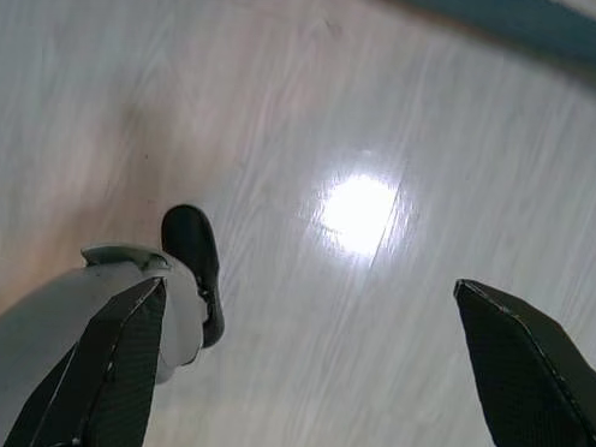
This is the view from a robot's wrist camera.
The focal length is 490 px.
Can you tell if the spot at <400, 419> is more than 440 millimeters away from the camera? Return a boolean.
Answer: true
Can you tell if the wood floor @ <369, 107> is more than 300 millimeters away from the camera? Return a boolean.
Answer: true
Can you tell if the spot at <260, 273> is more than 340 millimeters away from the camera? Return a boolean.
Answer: true
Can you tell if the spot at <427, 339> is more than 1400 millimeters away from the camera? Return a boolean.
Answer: false
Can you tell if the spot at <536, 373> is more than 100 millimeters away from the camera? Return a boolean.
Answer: false
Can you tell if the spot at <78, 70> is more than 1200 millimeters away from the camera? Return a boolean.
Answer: false
